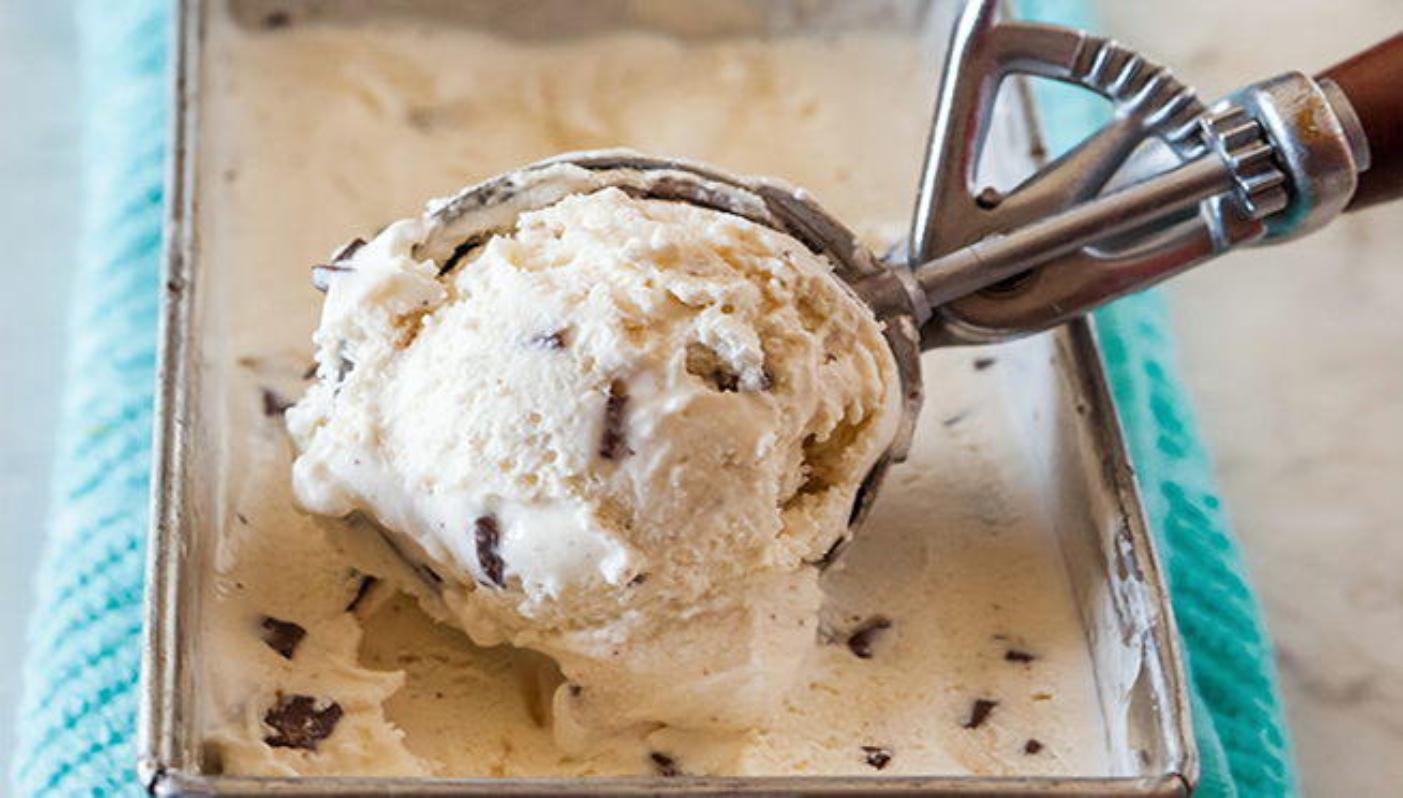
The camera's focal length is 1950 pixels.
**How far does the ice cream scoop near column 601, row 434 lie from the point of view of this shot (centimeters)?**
About 18.1 centimeters.

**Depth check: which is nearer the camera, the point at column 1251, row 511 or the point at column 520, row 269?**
The point at column 520, row 269, it seems.

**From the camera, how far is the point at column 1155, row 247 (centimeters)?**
The camera is 20.9 centimeters from the point at column 1155, row 247.

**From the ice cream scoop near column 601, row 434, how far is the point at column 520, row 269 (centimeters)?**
My estimate is 2.1 centimeters.

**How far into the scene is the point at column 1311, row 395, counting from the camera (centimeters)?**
Looks like 26.3 centimeters.

